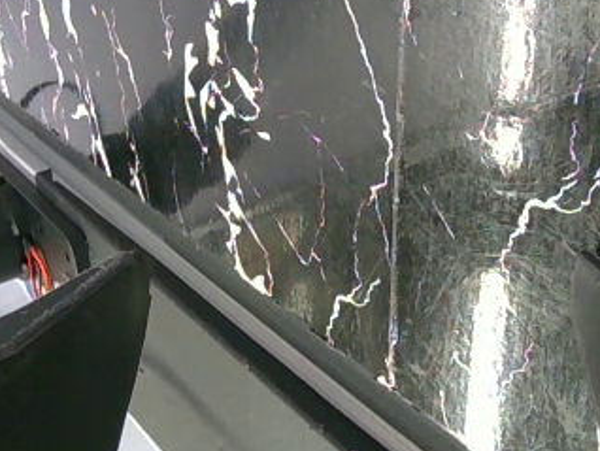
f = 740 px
Prompt: distance camera point column 502, row 127
Report lengths in centimetres. Number only.
Response: 15.2

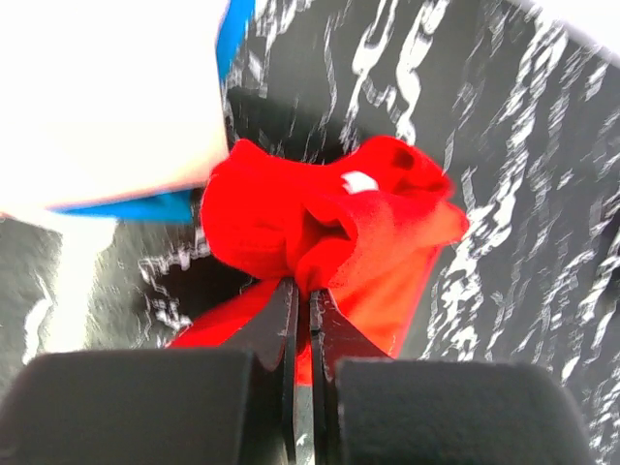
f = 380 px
Prompt: distance camera point column 281, row 76
Report lengths in centimetres. Number only.
Response: 27.4

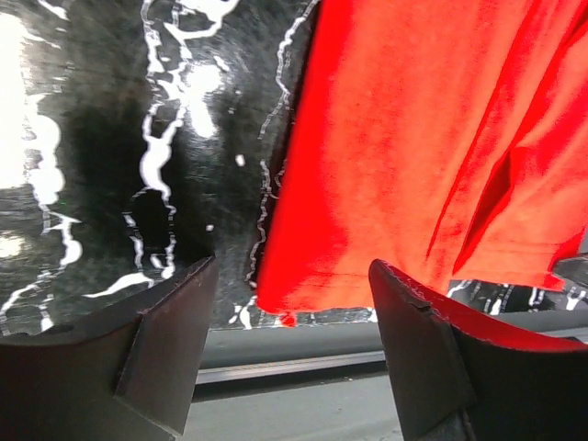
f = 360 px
Prompt: distance camera point column 77, row 127
Report lengths in centimetres. Number only.
Response: 11.2

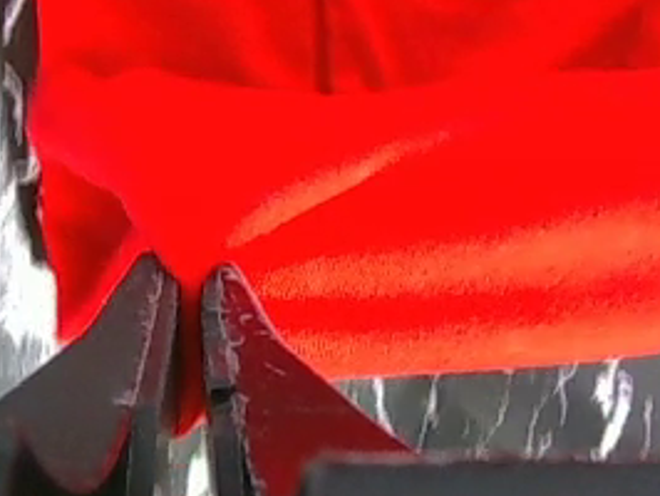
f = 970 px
Prompt: distance camera point column 616, row 192
Report lengths in centimetres. Number only.
Response: 19.9

